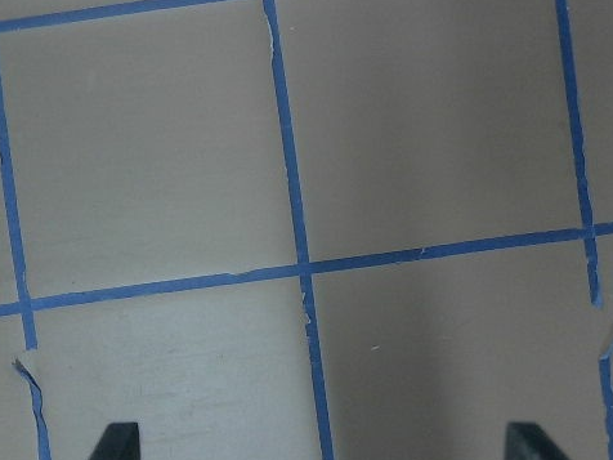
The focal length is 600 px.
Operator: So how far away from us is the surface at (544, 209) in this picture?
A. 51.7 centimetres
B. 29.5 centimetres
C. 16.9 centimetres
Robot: A
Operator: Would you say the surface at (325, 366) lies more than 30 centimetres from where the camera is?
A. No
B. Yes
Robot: B
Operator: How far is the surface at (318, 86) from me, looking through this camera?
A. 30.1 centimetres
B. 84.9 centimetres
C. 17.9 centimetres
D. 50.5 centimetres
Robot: D
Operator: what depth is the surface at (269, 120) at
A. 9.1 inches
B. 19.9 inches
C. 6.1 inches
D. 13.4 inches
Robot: B
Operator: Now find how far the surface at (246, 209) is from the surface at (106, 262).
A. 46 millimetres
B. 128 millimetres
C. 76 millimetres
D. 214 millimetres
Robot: B
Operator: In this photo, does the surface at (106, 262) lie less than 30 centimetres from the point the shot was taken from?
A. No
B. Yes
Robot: A
